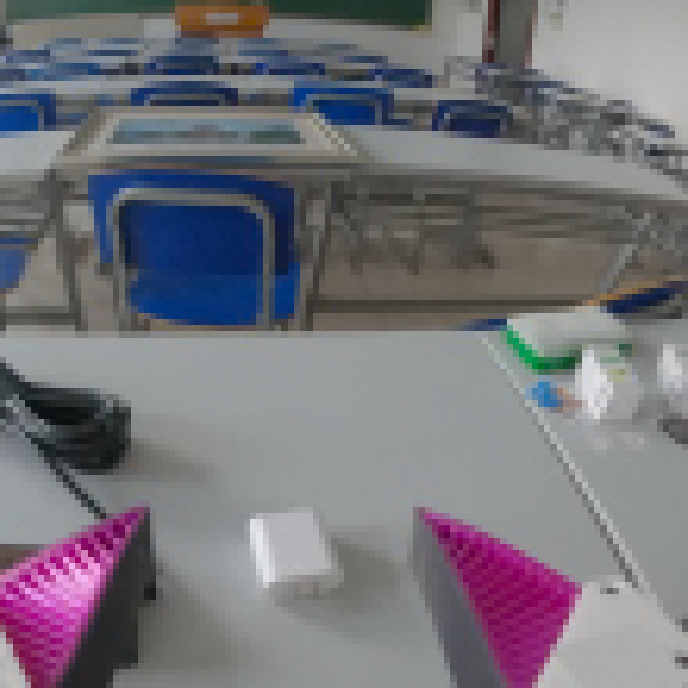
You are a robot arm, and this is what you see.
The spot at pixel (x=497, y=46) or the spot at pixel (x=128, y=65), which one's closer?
spot at pixel (x=128, y=65)
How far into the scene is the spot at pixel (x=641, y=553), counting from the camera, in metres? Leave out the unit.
0.37
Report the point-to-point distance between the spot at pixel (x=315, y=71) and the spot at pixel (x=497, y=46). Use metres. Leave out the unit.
4.83
